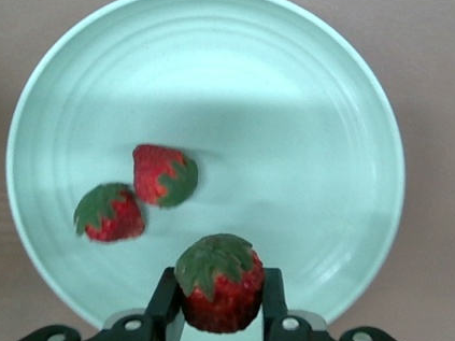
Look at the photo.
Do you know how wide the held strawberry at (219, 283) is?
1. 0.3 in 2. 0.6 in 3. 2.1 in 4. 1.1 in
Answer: 4. 1.1 in
